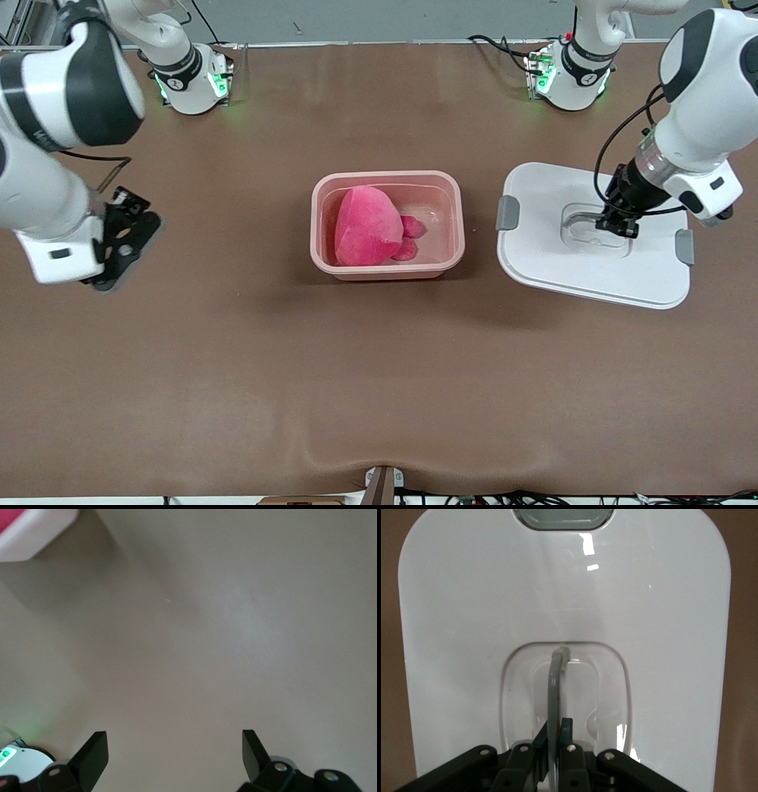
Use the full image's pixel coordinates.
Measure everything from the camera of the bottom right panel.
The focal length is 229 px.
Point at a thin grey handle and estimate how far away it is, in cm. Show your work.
Pixel: (556, 686)
Edges: (549, 777), (560, 646)
Apparent size = sqrt((560 - 549)^2 + (777 - 646)^2) = 131 px
Real size: about 8.0 cm
Distance = focal length * real size / apparent size = 229 * 8.0 / 131 = 14.0 cm
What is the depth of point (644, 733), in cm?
17.2
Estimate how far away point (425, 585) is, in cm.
14.8
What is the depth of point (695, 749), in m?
0.18
